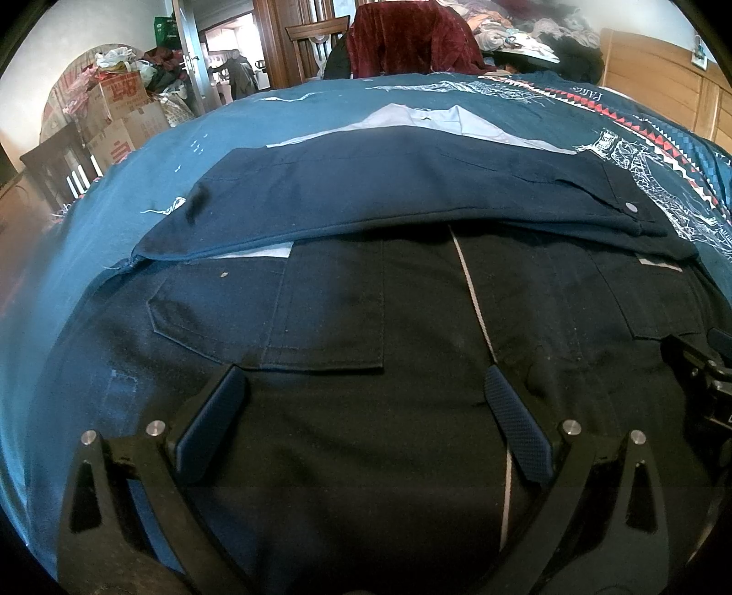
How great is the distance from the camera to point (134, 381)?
0.095 m

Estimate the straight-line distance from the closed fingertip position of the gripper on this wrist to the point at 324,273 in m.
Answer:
0.047

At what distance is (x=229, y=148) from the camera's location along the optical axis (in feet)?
1.049

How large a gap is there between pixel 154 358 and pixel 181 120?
6.609 feet

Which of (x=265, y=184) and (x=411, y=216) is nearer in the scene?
(x=411, y=216)

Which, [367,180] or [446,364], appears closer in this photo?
[446,364]

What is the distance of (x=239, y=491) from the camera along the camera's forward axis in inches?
2.52

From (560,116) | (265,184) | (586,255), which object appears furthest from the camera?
(560,116)

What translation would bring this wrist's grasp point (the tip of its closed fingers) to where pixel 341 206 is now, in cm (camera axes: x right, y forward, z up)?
(-1.1, 1.8, 8.2)

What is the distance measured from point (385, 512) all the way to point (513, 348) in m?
0.076

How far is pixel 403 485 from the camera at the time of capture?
6.8 cm

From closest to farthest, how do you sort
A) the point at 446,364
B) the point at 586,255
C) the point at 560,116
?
the point at 446,364 → the point at 586,255 → the point at 560,116

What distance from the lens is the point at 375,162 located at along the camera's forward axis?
0.175m

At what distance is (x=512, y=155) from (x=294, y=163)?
6.62 inches

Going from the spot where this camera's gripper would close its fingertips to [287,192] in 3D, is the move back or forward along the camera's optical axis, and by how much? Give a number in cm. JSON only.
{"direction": "forward", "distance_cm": 3.8}

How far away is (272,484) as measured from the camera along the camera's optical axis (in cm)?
6.8

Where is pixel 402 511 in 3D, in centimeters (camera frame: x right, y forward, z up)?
(1.1, 6.1, -6.1)

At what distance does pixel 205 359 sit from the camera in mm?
105

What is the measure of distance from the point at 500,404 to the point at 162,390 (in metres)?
0.131

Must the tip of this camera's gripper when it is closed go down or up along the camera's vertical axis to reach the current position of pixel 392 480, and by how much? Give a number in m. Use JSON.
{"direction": "down", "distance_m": 0.021}

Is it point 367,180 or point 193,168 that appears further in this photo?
point 193,168

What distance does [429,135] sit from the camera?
0.198 metres

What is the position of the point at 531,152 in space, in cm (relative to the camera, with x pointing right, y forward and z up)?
(14.1, 18.2, 11.7)

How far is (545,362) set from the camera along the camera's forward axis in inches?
3.58

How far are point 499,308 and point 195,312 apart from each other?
14.2cm

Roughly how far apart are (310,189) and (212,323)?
0.100 m

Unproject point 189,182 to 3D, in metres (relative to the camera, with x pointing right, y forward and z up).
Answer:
(-0.203, 0.266, 0.129)
